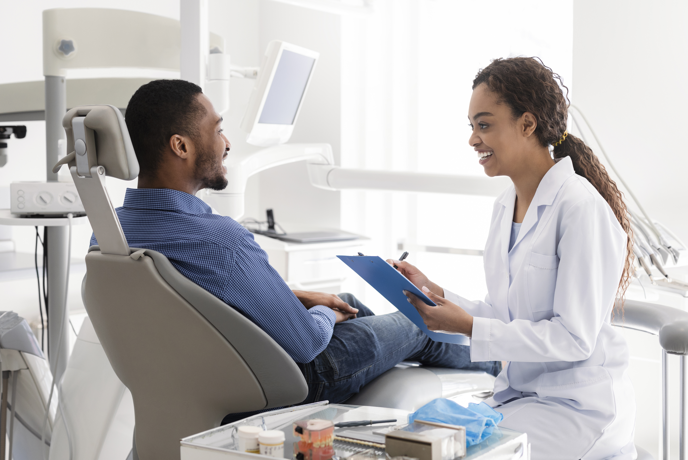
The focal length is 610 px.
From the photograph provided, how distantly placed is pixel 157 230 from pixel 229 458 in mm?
544

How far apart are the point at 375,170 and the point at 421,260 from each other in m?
1.34

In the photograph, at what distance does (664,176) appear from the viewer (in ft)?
7.47

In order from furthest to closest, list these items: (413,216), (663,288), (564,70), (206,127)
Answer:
(413,216) → (564,70) → (663,288) → (206,127)

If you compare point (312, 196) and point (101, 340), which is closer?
point (101, 340)

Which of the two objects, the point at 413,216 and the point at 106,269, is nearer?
the point at 106,269

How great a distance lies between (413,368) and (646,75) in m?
1.52

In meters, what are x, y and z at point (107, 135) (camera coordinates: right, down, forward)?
(-0.39, -0.15, 1.01)

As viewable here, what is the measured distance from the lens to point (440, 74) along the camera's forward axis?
3.32m

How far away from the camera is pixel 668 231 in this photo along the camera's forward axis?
1.87m

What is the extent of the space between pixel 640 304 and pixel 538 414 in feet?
1.22

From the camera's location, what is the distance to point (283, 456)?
775mm

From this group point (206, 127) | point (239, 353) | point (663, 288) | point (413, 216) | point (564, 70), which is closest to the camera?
point (239, 353)

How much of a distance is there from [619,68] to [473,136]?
136cm

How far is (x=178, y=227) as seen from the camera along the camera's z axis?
1174mm

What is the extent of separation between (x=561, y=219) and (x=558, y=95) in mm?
249

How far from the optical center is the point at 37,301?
289 centimetres

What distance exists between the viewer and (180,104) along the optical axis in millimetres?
1259

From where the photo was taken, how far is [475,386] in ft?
4.99

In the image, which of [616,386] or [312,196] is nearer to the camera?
[616,386]

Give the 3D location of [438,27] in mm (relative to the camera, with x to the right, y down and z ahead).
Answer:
(510, -1089, 3305)

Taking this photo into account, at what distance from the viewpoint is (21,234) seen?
9.50ft

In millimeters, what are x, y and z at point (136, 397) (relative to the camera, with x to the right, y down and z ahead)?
(-404, 324, 1193)
